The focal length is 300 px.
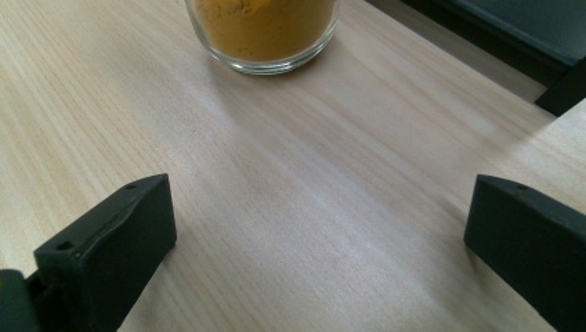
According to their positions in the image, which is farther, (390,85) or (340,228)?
(390,85)

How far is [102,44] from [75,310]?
15.7 cm

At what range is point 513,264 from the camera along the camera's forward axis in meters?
0.074

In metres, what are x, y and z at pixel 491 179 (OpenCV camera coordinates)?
(0.057, 0.004, 0.085)

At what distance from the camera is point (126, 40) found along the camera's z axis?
6.65 inches

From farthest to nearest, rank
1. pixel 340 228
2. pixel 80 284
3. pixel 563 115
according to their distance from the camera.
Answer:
pixel 563 115 → pixel 340 228 → pixel 80 284

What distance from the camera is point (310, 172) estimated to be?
133 mm

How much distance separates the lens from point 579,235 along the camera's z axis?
6.0 cm

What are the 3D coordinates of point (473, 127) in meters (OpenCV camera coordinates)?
(0.088, -0.018, 0.146)

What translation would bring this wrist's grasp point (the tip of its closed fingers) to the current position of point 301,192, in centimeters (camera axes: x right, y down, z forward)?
(-0.5, 0.5, 1.6)

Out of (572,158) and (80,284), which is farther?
(572,158)

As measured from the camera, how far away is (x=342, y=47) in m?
0.170

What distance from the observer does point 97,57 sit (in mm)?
162

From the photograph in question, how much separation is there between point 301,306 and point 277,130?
0.077 metres

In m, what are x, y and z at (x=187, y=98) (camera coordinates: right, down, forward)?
(-0.053, -0.034, 0.151)

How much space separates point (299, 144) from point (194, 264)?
68 mm

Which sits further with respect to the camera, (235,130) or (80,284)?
(235,130)

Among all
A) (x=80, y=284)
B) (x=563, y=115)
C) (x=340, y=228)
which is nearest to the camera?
(x=80, y=284)

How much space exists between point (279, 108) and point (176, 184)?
6.0 centimetres

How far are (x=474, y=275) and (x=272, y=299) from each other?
7.7 cm

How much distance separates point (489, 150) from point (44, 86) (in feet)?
0.728

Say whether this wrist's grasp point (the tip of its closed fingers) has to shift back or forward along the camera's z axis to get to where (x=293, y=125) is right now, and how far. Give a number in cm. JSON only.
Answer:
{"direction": "forward", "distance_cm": 3.2}

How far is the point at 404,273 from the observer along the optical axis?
0.113 meters

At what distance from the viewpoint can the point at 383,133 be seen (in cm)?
14.3

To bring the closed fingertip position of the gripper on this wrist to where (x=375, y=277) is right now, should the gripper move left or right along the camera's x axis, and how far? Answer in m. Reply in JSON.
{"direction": "right", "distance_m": 0.022}

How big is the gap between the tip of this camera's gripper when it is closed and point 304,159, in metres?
0.026

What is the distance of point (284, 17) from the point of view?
0.416 ft
